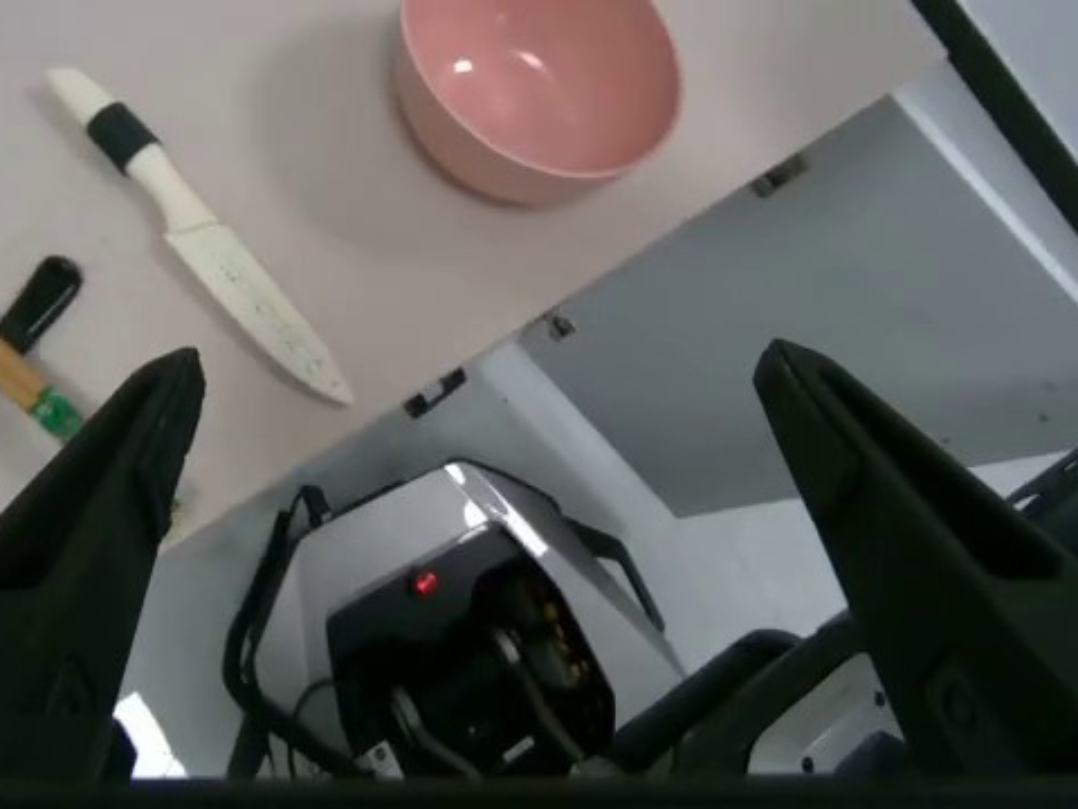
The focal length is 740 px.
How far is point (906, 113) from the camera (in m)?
0.574
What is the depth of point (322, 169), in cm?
37.3
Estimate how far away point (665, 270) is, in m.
0.852
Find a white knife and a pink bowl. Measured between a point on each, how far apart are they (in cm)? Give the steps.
White knife: pixel (203, 239), depth ≈ 33.6 cm
Pink bowl: pixel (537, 79), depth ≈ 41.4 cm
Gap across the image ≈ 19.7 cm
Depth gap = 41.4 - 33.6 = 7.8 cm
Straight-line distance = √(gap across the image² + depth gap²) = √(19.7² + 7.8²) = 21.2 cm
